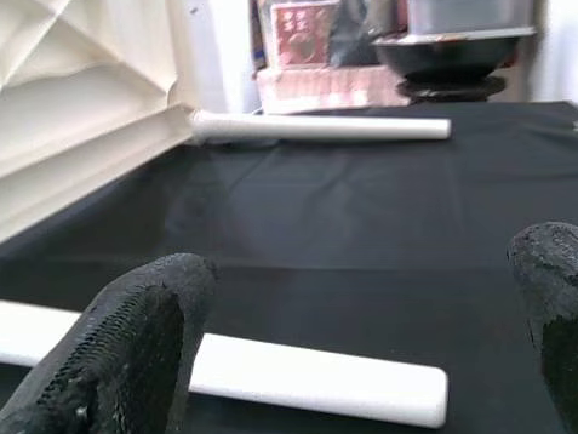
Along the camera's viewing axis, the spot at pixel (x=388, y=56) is 122.0 cm out.
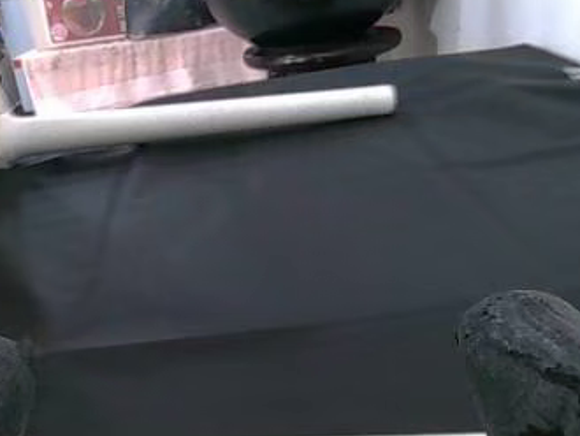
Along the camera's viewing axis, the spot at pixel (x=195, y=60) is 152.6 cm out.
